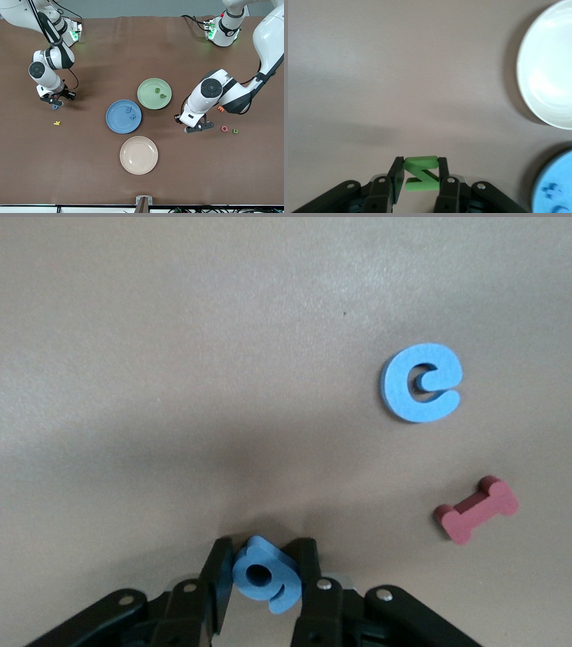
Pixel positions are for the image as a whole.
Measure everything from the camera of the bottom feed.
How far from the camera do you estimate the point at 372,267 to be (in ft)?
0.450

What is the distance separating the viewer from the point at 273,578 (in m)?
0.144

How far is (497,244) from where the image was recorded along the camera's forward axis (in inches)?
5.35

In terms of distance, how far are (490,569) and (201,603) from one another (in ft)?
0.438

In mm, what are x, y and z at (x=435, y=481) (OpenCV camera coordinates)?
(66, 21, 153)

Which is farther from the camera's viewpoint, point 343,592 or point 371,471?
point 371,471

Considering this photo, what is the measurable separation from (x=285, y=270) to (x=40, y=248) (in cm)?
9.7

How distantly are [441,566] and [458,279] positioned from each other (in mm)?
126

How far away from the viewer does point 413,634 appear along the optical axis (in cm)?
9.1

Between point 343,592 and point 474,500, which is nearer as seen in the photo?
point 343,592

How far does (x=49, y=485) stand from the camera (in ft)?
0.498

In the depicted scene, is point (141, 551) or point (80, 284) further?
point (141, 551)

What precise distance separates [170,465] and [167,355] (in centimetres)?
4.7

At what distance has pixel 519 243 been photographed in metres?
0.136

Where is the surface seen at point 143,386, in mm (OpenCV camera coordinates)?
(-61, -20, 144)

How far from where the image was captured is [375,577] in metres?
0.161

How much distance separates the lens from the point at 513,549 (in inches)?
6.26
